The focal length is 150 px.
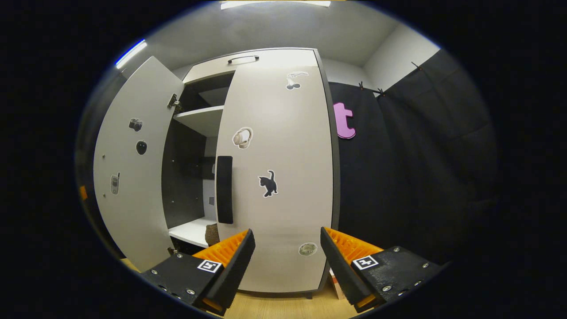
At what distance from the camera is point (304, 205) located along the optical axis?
0.28m

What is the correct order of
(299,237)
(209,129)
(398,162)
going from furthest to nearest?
1. (398,162)
2. (209,129)
3. (299,237)

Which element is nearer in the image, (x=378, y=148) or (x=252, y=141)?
(x=252, y=141)

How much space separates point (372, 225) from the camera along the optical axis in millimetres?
639

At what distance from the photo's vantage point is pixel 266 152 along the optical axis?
29.1 cm

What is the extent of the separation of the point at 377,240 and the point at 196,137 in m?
1.22

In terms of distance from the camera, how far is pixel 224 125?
304 millimetres

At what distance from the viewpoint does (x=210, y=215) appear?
0.61m

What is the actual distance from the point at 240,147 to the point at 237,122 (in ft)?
0.23

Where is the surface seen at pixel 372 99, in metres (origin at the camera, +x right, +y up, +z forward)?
(0.639, 0.525, 0.788)

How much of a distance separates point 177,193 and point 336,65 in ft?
7.01

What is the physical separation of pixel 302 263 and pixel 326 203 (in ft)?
0.60

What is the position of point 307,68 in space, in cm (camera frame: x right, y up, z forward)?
(6.9, 32.2, 33.2)

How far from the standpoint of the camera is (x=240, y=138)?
0.972 ft

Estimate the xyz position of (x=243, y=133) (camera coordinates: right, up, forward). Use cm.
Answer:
(-9.0, 7.4, 29.8)

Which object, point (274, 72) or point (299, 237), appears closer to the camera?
point (299, 237)

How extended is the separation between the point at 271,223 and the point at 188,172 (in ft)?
1.58

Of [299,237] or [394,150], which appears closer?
[299,237]

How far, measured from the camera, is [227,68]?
1.157 feet

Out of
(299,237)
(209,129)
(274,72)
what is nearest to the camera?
(299,237)

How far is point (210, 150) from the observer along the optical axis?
0.66 m

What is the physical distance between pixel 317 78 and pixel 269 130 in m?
0.23

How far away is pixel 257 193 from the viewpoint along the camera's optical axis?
0.28 metres
